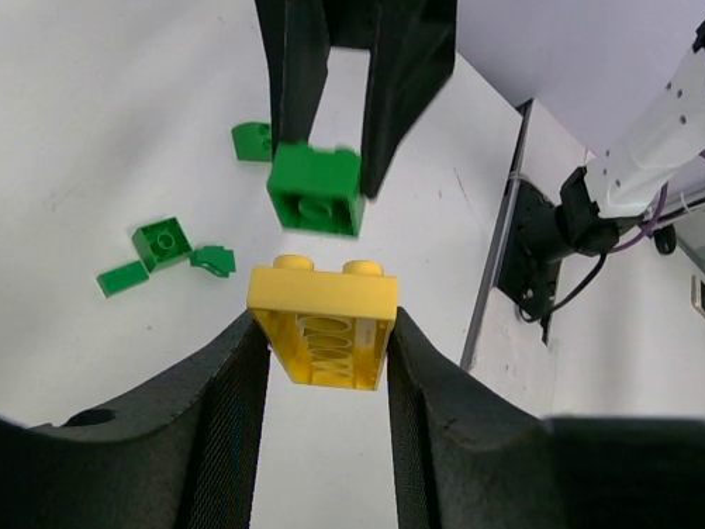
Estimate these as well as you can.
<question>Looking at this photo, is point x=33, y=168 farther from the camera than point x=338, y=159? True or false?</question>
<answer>true</answer>
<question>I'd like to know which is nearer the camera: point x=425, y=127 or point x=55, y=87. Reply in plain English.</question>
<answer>Out of point x=425, y=127 and point x=55, y=87, closest to the camera is point x=55, y=87.</answer>
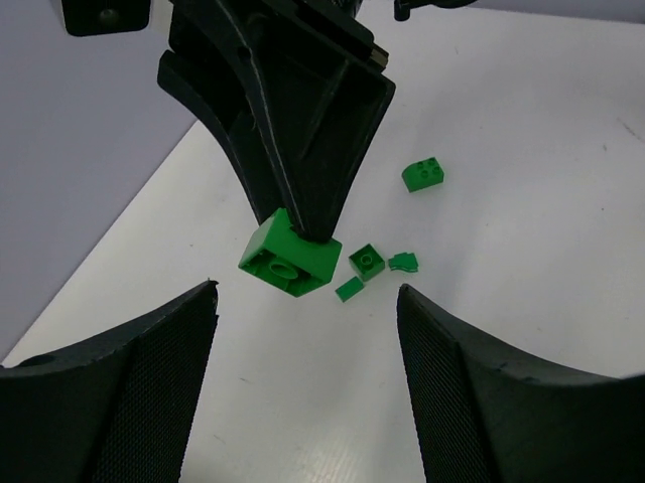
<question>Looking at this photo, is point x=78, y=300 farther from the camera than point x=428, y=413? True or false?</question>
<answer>true</answer>
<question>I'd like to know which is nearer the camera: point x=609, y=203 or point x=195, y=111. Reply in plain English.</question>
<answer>Out of point x=609, y=203 and point x=195, y=111, closest to the camera is point x=195, y=111.</answer>
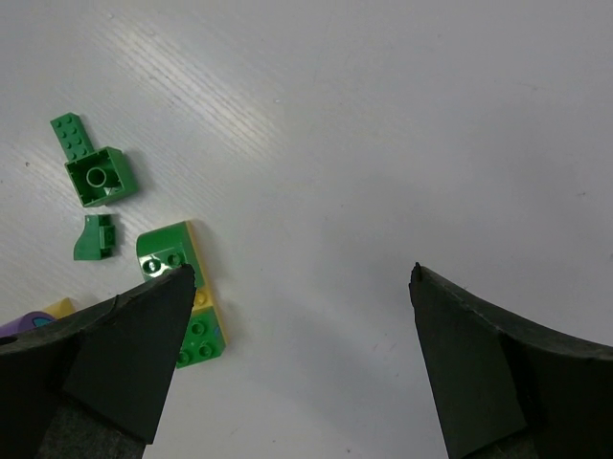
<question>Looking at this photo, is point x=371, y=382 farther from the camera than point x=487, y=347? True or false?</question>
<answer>true</answer>
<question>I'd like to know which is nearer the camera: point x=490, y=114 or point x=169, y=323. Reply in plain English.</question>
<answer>Out of point x=490, y=114 and point x=169, y=323, closest to the camera is point x=169, y=323.</answer>
